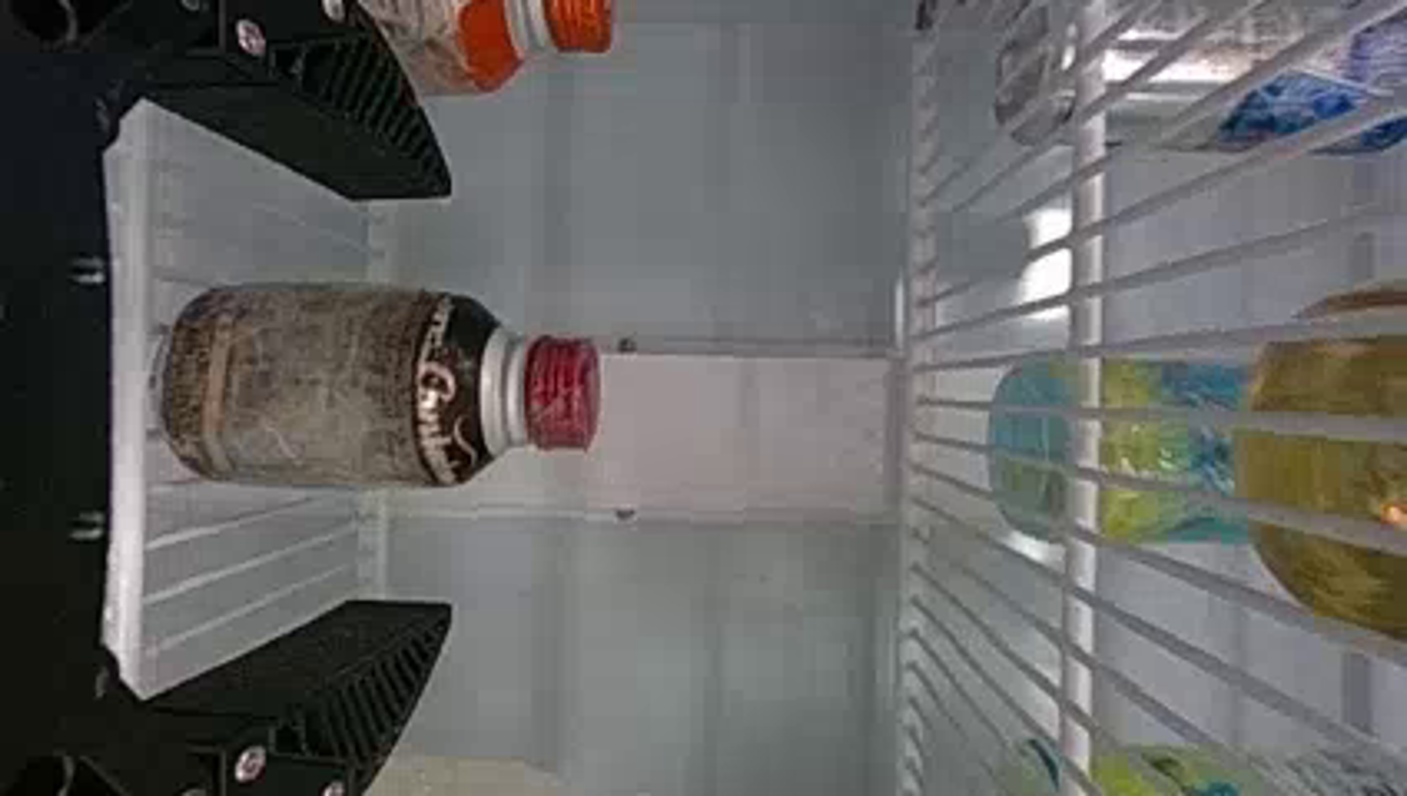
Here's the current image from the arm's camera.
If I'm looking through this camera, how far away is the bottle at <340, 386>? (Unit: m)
about 0.213 m
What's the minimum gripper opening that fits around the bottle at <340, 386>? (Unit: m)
about 0.062 m
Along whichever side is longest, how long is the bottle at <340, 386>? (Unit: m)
about 0.132 m
